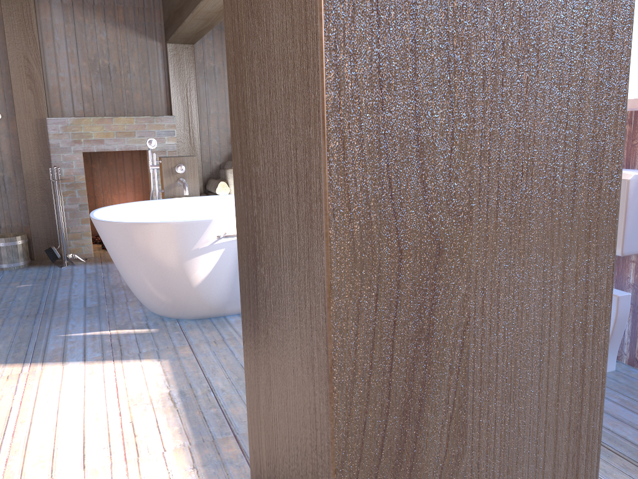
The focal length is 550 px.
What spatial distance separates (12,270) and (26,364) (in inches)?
93.5

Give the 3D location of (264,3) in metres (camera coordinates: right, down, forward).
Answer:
(-0.04, -0.18, 0.42)

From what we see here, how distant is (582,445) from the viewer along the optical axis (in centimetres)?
47

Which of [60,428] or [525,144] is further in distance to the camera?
[60,428]

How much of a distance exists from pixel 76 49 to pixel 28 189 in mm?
1366

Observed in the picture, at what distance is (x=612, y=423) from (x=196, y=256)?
217 cm

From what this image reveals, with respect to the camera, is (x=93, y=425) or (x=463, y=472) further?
(x=93, y=425)

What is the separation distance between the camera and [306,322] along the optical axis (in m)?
0.40

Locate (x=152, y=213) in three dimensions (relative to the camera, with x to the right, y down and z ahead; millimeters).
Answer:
(-1211, -188, 4016)

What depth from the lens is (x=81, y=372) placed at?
2.68 meters

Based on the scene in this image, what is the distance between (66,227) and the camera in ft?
16.8

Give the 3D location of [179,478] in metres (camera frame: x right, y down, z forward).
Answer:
(-0.46, 0.79, 1.83)

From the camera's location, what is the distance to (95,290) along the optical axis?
4.11m

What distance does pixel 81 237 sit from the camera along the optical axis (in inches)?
204

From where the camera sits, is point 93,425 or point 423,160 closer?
point 423,160

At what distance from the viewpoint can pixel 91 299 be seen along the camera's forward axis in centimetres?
389

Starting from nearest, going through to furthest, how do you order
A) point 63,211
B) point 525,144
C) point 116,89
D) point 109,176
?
point 525,144 → point 63,211 → point 116,89 → point 109,176

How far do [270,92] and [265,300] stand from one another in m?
0.19

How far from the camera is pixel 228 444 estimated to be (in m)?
2.02

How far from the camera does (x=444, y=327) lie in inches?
15.7

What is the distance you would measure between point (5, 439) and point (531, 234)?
2291mm

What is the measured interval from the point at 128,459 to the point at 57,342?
1405 mm

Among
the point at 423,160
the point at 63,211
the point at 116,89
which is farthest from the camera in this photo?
the point at 116,89
